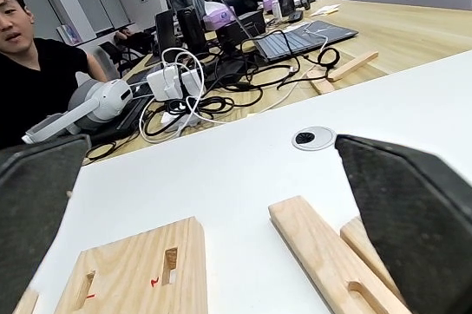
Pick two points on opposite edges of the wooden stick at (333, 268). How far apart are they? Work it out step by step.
True size ~ 3.7 cm
Edges: (316, 285), (351, 252)
Apparent size = sqrt((351 - 316)**2 + (285 - 252)**2) = 48 px
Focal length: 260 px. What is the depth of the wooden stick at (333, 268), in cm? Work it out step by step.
Depth = focal length * true size / apparent size = 260 * 3.7 / 48 = 20.0 cm
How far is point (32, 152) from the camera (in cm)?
6.8
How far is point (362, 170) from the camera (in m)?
0.081
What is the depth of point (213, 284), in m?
0.235
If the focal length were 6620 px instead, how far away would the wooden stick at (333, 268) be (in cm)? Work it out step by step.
Depth = focal length * true size / apparent size = 6620 * 3.7 / 48 = 510.3 cm
